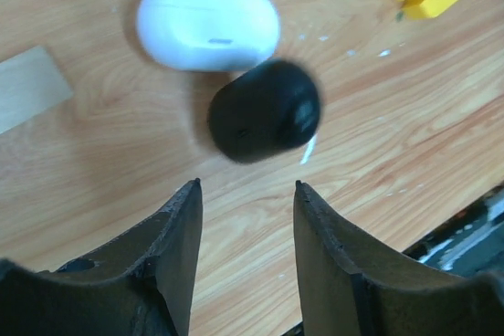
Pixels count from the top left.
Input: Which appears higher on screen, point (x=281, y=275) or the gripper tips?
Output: The gripper tips
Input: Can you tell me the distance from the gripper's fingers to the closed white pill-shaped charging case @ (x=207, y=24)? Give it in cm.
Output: 7.5 cm
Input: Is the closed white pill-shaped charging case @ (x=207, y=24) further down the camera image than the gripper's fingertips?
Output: No
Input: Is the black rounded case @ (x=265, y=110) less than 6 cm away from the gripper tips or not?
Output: Yes
